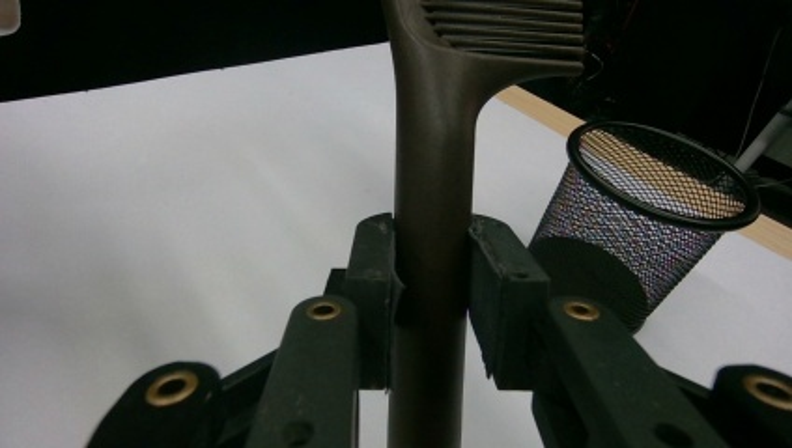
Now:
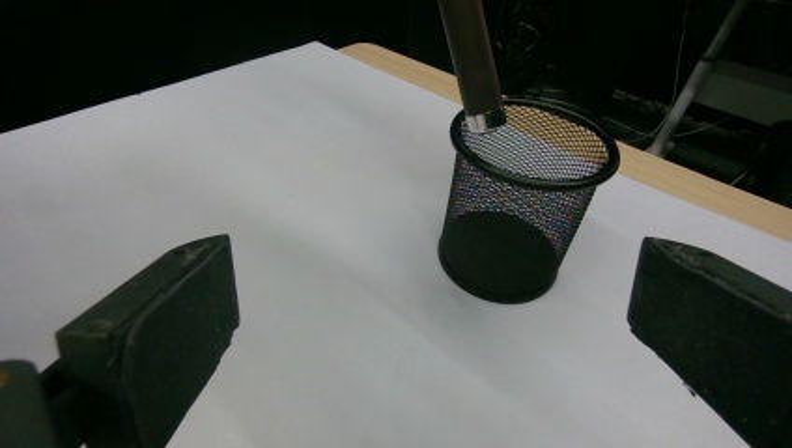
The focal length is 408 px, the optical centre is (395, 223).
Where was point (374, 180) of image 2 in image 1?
hidden
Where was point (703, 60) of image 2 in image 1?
[781, 113]
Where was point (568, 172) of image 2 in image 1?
[683, 210]
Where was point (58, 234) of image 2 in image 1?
[136, 194]
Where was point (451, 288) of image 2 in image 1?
hidden
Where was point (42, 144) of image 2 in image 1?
[128, 105]
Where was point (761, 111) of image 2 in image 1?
out of view
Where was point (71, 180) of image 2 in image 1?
[152, 143]
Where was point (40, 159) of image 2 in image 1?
[125, 119]
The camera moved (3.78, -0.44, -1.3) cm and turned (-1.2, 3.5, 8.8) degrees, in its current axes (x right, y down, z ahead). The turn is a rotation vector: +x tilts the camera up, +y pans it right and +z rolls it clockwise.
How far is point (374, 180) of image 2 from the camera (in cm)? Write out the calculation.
Same point in image 1: hidden, so can't triangulate
Depth ≈ 34.5 cm
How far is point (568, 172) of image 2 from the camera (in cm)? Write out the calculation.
Same point in image 1: (683, 210)
Lens distortion: small
Without the rotation = (683, 210) rotated by (1.2, -3.5, -8.8) degrees = (642, 162)
Shift in x = 642 - 568 = 74 px
Pixels from centre = 642 - 395 = 247 px
Depth = (focal length * move right - pixels from centre * move ahead) / shift = (408 * 3.78 - 247 * (-1.3)) / 74 = (1542.24 - (-321.1)) / 74 = 1863.34 / 74 = 25.2 cm
